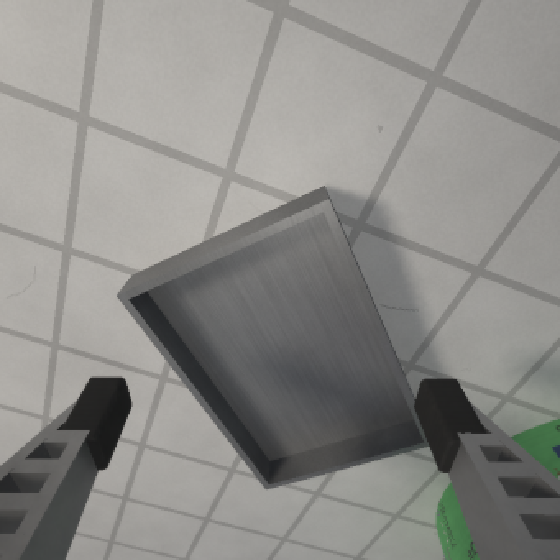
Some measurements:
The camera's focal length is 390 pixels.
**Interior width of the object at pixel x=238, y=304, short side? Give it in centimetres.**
6.3

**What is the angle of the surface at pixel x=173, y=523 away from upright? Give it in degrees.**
90

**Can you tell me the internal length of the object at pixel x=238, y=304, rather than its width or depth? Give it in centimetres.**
9.5

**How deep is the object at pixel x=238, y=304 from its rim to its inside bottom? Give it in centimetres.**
1.1

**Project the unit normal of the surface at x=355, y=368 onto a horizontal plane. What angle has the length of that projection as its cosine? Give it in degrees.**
90

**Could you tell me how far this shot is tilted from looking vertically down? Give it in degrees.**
28

